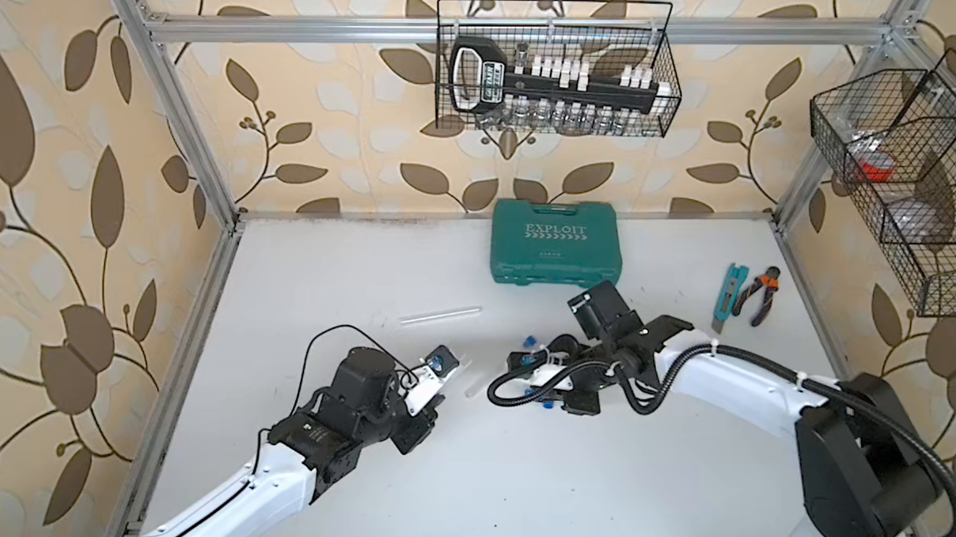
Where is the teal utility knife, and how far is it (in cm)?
(736, 276), 111.7 cm
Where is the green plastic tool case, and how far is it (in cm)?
(588, 253), 111.0 cm
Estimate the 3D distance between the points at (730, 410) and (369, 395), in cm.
37.7
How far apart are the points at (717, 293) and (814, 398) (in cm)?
63.3
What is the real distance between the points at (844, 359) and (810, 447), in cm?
72.3
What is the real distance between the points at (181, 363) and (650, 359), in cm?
84.9
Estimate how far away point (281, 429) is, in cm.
60.3
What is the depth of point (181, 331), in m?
1.107
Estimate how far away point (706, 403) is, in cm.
59.8
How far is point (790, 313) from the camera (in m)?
1.079
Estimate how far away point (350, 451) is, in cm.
61.7
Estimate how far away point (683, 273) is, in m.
1.133
